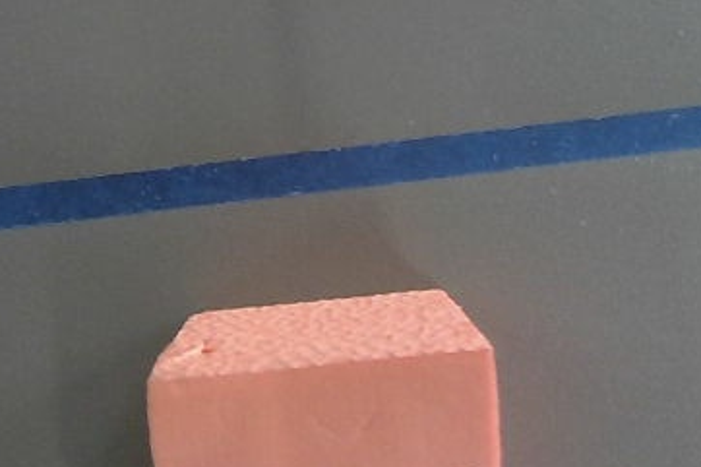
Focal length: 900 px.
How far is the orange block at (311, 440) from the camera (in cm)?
14.8
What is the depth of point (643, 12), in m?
0.207
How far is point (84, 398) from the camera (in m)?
0.206
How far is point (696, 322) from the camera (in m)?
0.204
